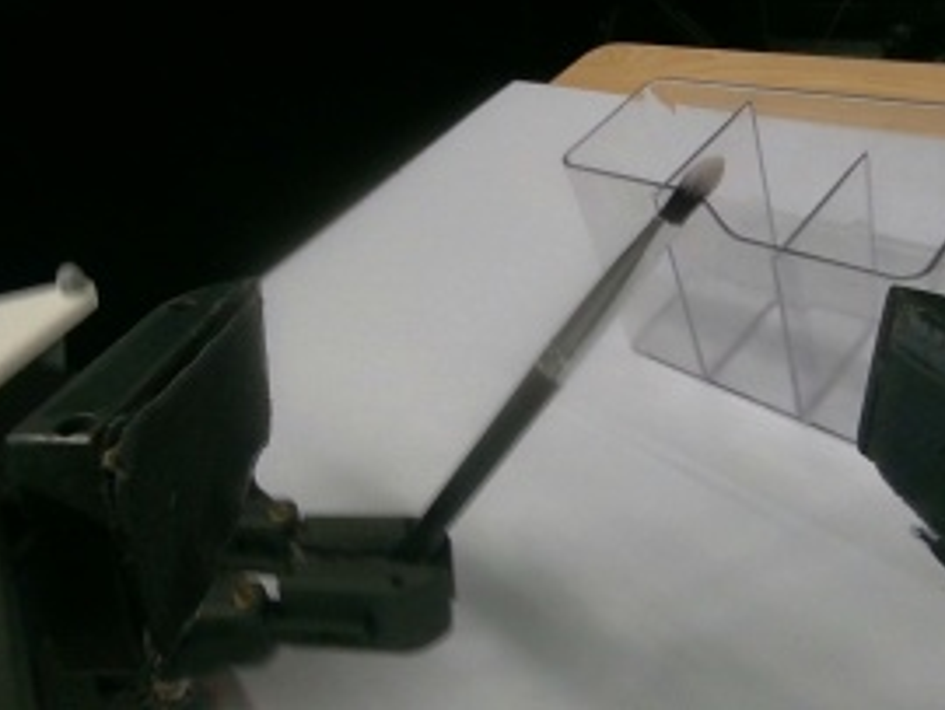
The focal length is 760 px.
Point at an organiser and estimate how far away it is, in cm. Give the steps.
Location: (848, 211)
Endpoints: (763, 402), (790, 92)
Apparent span = √((790 - 763)² + (402 - 92)²) = 311 px
Actual span ≈ 11.3 cm
Depth = focal length · actual span / apparent span = 760 · 11.3 / 311 = 27.6 cm
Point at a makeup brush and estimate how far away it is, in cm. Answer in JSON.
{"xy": [512, 421], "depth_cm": 16.6}
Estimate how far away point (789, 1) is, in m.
1.594
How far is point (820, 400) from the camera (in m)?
0.263
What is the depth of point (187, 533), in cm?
7.3
